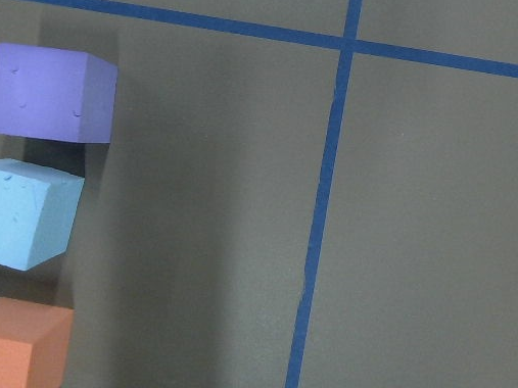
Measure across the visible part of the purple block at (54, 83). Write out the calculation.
True size ~ 5.9 cm
Edge pixels: (48, 138), (58, 49)
Apparent size = sqrt((58 - 48)**2 + (138 - 49)**2) = 90 px
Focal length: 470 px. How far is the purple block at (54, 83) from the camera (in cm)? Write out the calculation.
Distance from the camera = focal length * true size / apparent size = 470 * 5.9 / 90 = 30.8 cm
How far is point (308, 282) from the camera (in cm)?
37.2
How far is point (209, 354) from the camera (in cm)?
37.2
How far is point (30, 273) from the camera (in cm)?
37.2
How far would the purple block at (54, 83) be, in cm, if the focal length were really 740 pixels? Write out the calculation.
Distance from the camera = focal length * true size / apparent size = 740 * 5.9 / 90 = 48.5 cm
